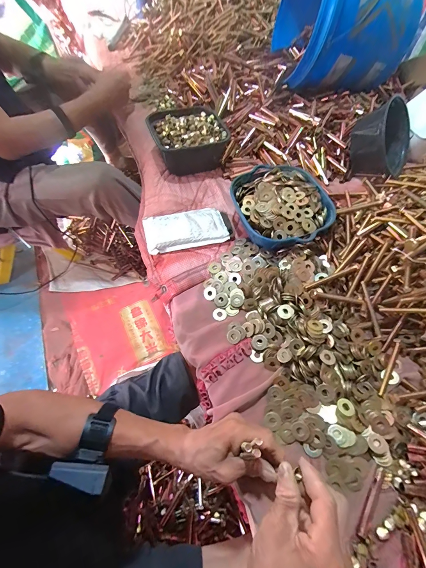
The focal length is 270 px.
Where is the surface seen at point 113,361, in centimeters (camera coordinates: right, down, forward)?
(-32.9, 25.5, 88.9)

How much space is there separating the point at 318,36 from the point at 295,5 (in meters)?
0.21

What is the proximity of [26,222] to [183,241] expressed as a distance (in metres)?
0.57

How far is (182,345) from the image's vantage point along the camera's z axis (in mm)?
511

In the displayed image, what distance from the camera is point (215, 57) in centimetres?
80.1

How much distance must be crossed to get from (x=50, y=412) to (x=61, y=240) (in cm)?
69.7

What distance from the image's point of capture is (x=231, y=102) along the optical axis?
0.74m

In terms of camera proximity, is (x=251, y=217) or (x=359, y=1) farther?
(x=359, y=1)

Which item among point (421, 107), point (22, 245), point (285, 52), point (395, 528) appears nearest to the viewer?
point (395, 528)

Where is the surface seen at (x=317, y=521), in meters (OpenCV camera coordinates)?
(0.094, 0.215, 0.243)

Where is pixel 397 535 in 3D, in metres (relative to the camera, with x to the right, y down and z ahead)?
(0.233, 0.318, 0.339)

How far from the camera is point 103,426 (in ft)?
1.13

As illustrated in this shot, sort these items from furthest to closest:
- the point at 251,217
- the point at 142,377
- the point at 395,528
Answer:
the point at 142,377 → the point at 251,217 → the point at 395,528

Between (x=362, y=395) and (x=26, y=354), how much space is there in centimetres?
97.6

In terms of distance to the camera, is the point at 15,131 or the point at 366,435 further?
the point at 15,131

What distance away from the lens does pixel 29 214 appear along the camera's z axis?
30.48 inches

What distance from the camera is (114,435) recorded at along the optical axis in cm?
34.6

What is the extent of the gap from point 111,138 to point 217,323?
94.9 cm

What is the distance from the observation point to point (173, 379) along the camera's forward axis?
55.0cm

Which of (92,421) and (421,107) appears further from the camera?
(421,107)

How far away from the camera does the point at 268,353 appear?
0.44 metres

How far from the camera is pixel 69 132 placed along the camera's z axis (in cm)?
66.8

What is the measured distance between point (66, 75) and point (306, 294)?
89.4 centimetres
